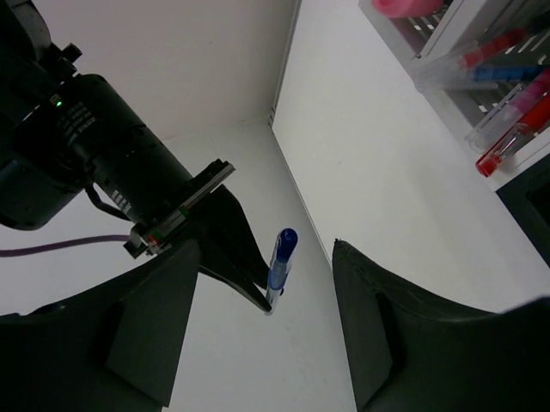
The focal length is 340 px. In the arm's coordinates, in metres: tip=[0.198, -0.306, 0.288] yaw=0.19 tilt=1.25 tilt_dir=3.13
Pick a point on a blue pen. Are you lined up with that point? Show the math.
Blue pen: pixel (287, 239)
Going straight down, the gripper lands at: (283, 243)
Gap right in the picture ~ 0.004 m
Gap up in the picture ~ 0.005 m
Picture right, in the arm's axes = (cos(yaw), sin(yaw)) = (cos(0.19), sin(0.19)) = (0.982, 0.189)
Picture up, in the arm's axes = (-sin(yaw), cos(yaw)) = (-0.189, 0.982)
Move = gap right * picture right + gap up * picture up = 0.004 * (0.982, 0.189) + 0.005 * (-0.189, 0.982) = (0.003, 0.006) m
Target = tip + move = (0.198, -0.306) + (0.003, 0.006) = (0.201, -0.300) m
Distance to move = sqrt(0.003**2 + 0.006**2) = 0.007 m
Lined up (within 0.02 m)? 0.007 < 0.02, so yes
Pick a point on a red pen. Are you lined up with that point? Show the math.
Red pen: pixel (522, 133)
Going straight down, the gripper lands at: (283, 243)
Gap right in the picture ~ -0.015 m (measured parallel to the ground, though from here the point appears right of the landing spot)
Gap up in the picture ~ 0.023 m
Picture right, in the arm's axes = (cos(yaw), sin(yaw)) = (cos(0.19), sin(0.19)) = (0.982, 0.189)
Picture up, in the arm's axes = (-sin(yaw), cos(yaw)) = (-0.189, 0.982)
Move = gap right * picture right + gap up * picture up = -0.015 * (0.982, 0.189) + 0.023 * (-0.189, 0.982) = (-0.019, 0.020) m
Target = tip + move = (0.198, -0.306) + (-0.019, 0.020) = (0.179, -0.286) m
Distance to move = sqrt((-0.019)**2 + 0.020**2) = 0.028 m
Lined up (within 0.02 m)? 0.028 >= 0.02, so no
